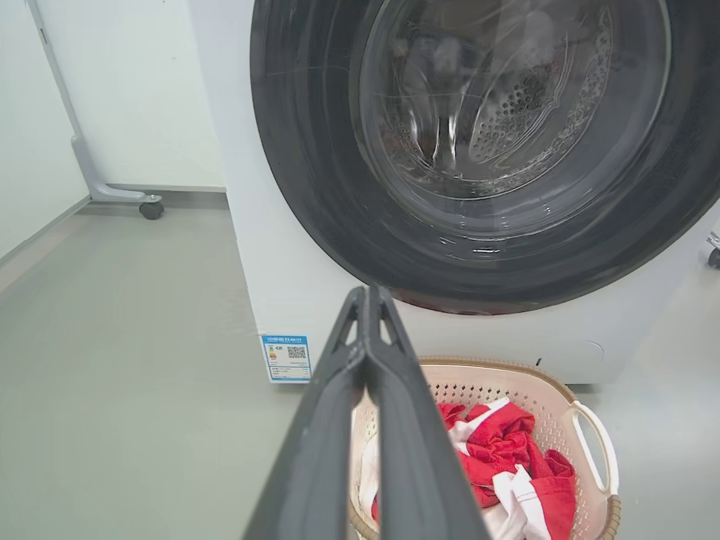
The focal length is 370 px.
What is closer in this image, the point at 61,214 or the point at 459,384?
the point at 459,384

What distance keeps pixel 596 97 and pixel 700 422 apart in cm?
61.1

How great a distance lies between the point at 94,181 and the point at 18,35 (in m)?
0.42

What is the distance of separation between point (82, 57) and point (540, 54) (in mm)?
1138

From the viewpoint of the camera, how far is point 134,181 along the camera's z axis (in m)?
1.17

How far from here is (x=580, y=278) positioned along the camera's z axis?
44.4 centimetres

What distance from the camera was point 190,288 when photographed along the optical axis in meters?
0.84

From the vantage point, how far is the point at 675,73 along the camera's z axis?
33.7 cm

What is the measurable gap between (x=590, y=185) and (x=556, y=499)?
369mm

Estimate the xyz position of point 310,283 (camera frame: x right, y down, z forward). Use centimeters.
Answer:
(-6.4, 1.8, 48.0)

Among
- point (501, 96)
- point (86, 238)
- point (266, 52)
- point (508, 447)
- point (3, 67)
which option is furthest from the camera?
point (86, 238)

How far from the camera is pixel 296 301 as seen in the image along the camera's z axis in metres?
0.50

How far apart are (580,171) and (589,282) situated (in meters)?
0.14

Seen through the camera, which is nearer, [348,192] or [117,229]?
[348,192]

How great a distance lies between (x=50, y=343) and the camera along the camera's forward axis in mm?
684

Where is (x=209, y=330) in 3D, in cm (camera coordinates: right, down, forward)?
(-30.3, 12.2, 73.5)

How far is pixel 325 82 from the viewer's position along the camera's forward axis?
32.9cm

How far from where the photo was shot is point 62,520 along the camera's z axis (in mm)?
444

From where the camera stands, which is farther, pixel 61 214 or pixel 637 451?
pixel 61 214

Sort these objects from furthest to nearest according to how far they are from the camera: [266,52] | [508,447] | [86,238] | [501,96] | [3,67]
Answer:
[86,238]
[3,67]
[508,447]
[501,96]
[266,52]

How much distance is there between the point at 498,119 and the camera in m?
0.40

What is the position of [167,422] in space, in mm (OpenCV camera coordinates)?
(-306, 243, 568)

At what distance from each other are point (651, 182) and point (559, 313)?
20.7cm
